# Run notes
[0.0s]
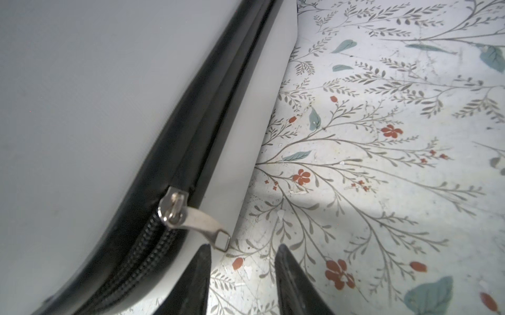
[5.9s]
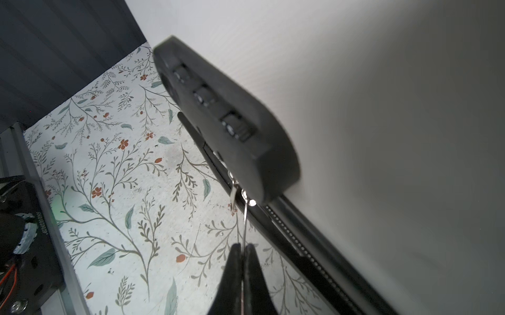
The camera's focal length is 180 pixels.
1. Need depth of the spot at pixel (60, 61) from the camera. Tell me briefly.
I'd estimate 403 millimeters.
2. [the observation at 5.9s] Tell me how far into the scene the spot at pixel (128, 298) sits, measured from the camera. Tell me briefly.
Roughly 182 millimeters from the viewpoint.
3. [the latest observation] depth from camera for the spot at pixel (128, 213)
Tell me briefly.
Around 229 millimeters.
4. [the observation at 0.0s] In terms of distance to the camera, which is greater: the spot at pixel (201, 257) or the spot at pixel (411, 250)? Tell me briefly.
The spot at pixel (411, 250).
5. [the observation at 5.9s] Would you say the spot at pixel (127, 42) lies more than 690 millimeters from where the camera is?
nope
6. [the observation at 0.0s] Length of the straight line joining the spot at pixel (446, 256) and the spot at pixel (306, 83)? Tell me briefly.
Straight line: 192 millimeters.
